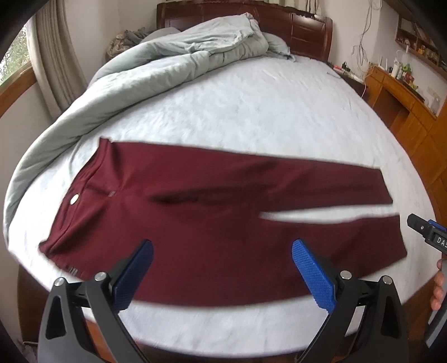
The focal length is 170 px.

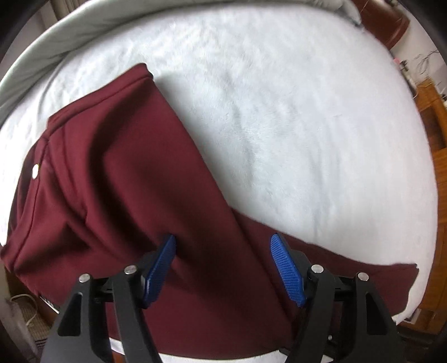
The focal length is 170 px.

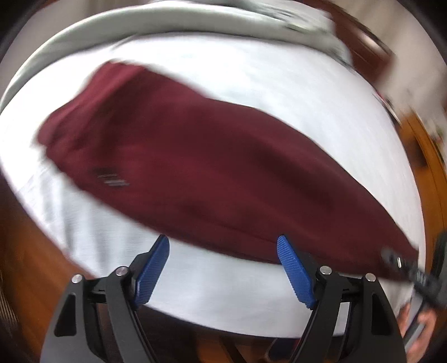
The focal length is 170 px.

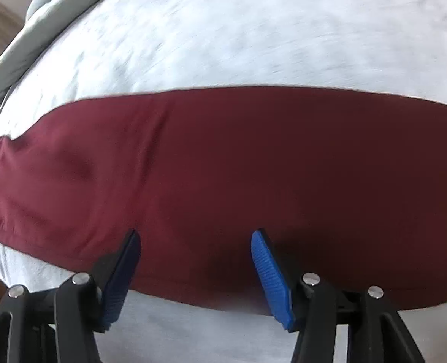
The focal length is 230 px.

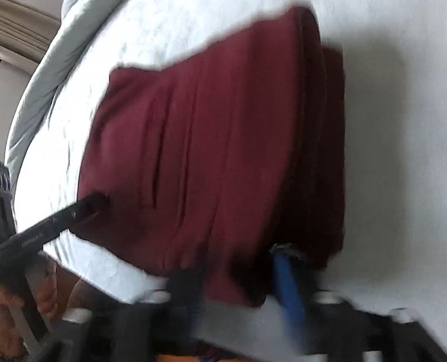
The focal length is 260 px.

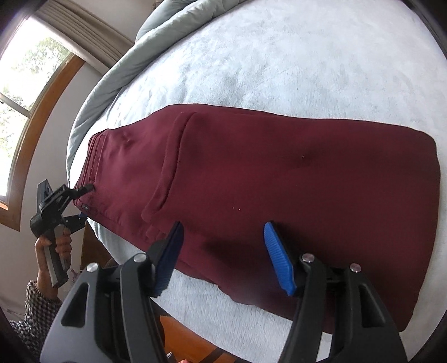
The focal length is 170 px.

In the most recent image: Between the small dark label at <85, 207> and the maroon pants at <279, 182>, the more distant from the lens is the small dark label.
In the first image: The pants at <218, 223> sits 28.2 centimeters from the camera.
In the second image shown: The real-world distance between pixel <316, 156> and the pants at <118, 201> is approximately 22.8 centimeters.
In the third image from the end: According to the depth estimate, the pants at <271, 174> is 15.9 centimeters from the camera.
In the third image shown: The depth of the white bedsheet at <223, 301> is 15.6 centimeters.
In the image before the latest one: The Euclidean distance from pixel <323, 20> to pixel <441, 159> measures 18.0 centimeters.
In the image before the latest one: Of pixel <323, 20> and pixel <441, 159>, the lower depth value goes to pixel <441, 159>.
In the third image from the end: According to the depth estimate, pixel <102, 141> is 21.6 centimeters from the camera.
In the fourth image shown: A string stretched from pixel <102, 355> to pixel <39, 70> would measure 68.7 centimeters.
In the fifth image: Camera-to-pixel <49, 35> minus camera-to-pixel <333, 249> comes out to 86.1 centimeters.
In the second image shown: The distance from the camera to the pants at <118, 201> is 13.0 centimeters.
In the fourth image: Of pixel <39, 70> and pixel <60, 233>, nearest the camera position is pixel <60, 233>.
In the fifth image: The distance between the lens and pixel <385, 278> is 13.3 centimeters.
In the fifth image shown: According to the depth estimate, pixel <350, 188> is 16.1 centimeters from the camera.
